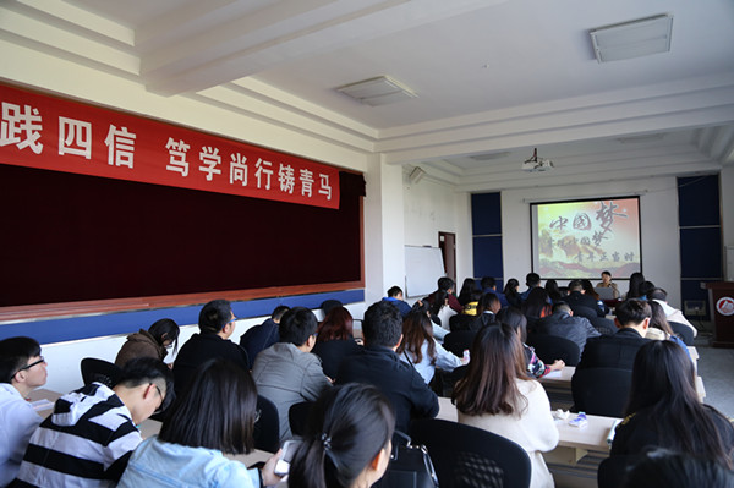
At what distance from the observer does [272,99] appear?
5.21 meters

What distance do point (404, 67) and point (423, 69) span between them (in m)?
0.20

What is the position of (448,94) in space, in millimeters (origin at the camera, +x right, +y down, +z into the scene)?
(943, -1729, 5492)

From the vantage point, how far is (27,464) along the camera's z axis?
142 centimetres

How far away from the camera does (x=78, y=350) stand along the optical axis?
404 centimetres

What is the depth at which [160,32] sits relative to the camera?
3680mm

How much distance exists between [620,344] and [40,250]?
434 cm

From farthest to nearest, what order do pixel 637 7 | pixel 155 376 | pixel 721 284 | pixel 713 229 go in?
1. pixel 713 229
2. pixel 721 284
3. pixel 637 7
4. pixel 155 376

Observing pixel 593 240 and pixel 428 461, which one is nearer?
pixel 428 461

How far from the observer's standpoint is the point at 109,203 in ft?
14.3

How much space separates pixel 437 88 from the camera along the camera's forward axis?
209 inches

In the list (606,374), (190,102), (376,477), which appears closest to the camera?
(376,477)

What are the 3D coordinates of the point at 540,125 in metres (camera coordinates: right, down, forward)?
(2.18, -1.49, 5.97)

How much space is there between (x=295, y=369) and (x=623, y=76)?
15.5 ft

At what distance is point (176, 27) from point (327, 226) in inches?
148

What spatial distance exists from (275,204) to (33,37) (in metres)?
3.21

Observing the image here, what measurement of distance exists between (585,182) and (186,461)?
9767 mm

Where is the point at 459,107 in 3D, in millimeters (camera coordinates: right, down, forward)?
(1155, -1714, 5930)

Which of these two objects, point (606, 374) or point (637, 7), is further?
point (637, 7)

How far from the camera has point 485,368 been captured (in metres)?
1.89

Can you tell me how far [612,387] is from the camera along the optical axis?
2.53 metres

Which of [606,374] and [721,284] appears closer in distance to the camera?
[606,374]

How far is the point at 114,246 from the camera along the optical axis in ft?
14.4
